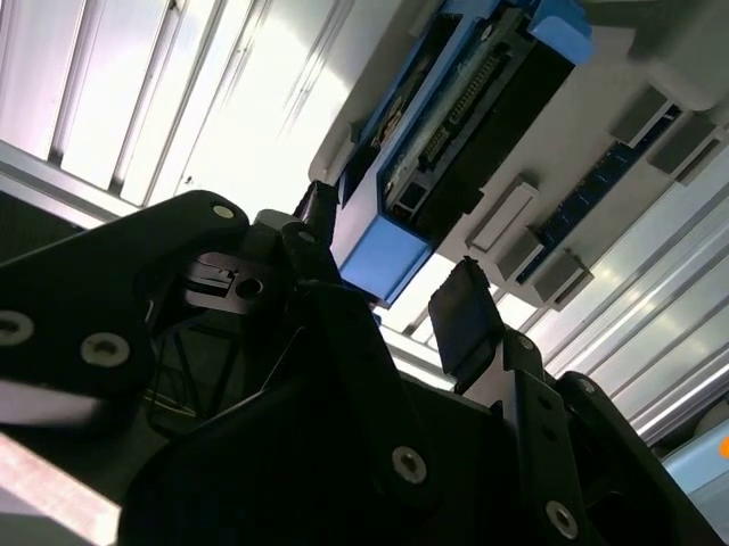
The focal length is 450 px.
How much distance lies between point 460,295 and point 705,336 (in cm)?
34.6

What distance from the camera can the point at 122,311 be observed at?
68mm

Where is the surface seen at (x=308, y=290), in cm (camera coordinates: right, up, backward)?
(-1.1, -0.4, -9.0)

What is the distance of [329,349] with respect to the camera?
0.255ft

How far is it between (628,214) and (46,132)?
1.276ft

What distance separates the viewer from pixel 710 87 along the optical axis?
0.135 metres

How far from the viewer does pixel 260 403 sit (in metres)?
0.073

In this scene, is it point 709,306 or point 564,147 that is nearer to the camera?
point 564,147

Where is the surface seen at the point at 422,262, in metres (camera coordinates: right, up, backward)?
(0.020, 0.003, -0.151)

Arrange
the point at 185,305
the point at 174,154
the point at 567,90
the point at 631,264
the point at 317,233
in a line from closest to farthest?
the point at 185,305, the point at 317,233, the point at 567,90, the point at 174,154, the point at 631,264

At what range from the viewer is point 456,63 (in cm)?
15.1

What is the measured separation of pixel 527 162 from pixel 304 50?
6.02 inches

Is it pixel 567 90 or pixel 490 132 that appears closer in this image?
pixel 490 132

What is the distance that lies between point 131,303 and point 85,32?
267 millimetres

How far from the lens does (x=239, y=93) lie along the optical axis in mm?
275

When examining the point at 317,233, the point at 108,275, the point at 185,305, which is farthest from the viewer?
the point at 317,233

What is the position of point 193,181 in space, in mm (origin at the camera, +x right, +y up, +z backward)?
(-115, 61, -305)

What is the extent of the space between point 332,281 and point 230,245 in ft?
0.078

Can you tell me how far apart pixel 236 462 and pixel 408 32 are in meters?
0.252

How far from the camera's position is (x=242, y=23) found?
25.5 centimetres

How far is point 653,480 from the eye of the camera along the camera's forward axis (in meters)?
0.090

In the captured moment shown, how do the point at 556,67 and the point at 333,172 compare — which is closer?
the point at 556,67

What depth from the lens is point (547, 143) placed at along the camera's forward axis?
0.919 feet
